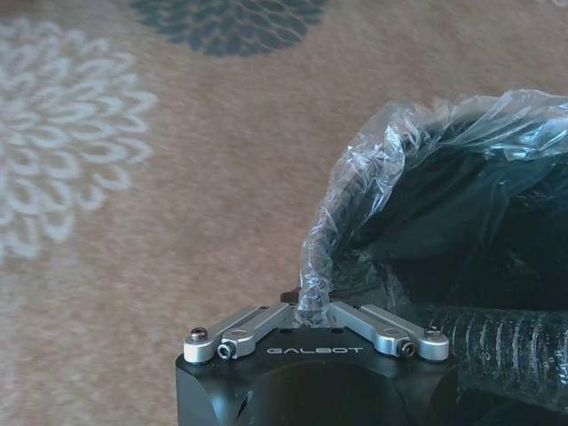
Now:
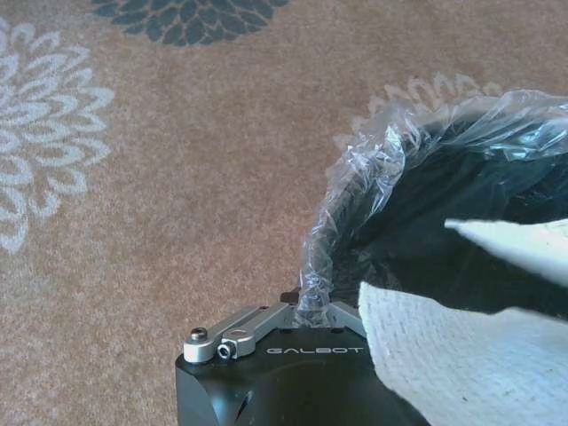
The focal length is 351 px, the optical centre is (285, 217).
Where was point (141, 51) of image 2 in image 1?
[183, 60]
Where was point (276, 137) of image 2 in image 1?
[309, 146]
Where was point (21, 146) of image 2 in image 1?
[69, 143]
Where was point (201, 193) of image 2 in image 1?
[237, 196]
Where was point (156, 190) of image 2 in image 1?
[195, 190]
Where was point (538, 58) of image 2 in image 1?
[556, 85]
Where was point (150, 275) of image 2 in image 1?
[188, 270]
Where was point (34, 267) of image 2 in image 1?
[79, 257]
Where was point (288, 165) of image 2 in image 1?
[320, 173]
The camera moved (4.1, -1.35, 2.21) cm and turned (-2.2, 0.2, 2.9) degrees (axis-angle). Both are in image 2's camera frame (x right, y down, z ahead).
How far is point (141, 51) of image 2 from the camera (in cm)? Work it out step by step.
Match in image 1: (183, 60)
Lens distortion: small
With the camera's turn undone = (183, 60) rotated by (2.2, -0.2, -2.9) degrees = (172, 49)
Parallax in x = 172 − 141 = 31 px
Pixels from centre = 172 − 285 = -113 px
Depth = (focal length × move right − pixels from centre × move ahead) ÷ parallax = (351 × 4.1 − (-113) × 2.21) ÷ 31 = (1439.1 − (-249.73)) ÷ 31 = 1688.83 ÷ 31 = 54.5 cm
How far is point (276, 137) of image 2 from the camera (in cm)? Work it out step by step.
Match in image 1: (309, 146)
Lens distortion: small
With the camera's turn undone = (309, 146) rotated by (2.2, -0.2, -2.9) degrees = (304, 131)
Parallax in x = 304 − 276 = 28 px
Pixels from centre = 304 − 285 = 19 px
Depth = (focal length × move right − pixels from centre × move ahead) ÷ parallax = (351 × 4.1 − 19 × 2.21) ÷ 28 = (1439.1 − 41.99) ÷ 28 = 1397.11 ÷ 28 = 49.9 cm
